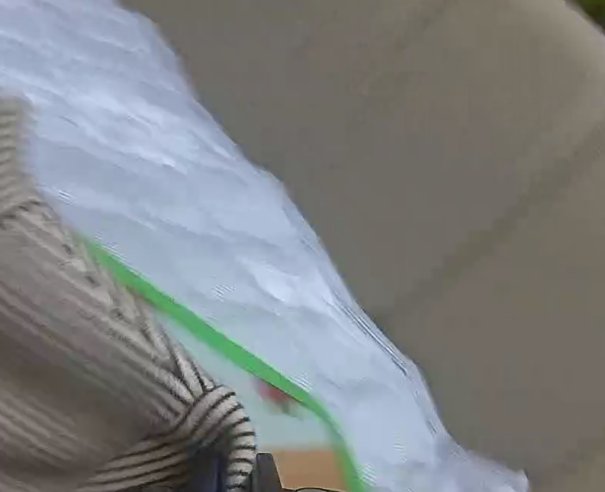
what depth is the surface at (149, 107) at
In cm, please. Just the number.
44.6
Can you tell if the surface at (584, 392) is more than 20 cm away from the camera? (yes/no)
Yes
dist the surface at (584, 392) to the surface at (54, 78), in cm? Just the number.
44.8
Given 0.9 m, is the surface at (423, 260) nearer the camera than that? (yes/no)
Yes
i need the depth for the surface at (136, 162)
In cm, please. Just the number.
36.6
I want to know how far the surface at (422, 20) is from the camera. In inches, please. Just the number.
18.3
